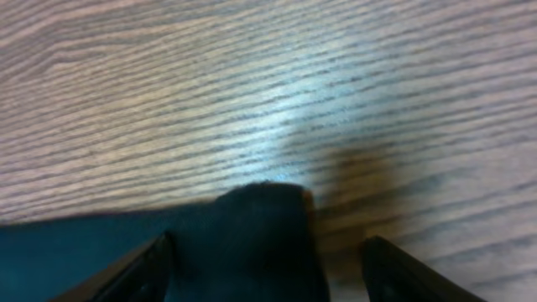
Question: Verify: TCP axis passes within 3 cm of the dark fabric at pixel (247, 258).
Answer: Yes.

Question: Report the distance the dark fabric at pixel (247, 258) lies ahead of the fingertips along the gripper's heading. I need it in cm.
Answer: Around 0.7 cm.

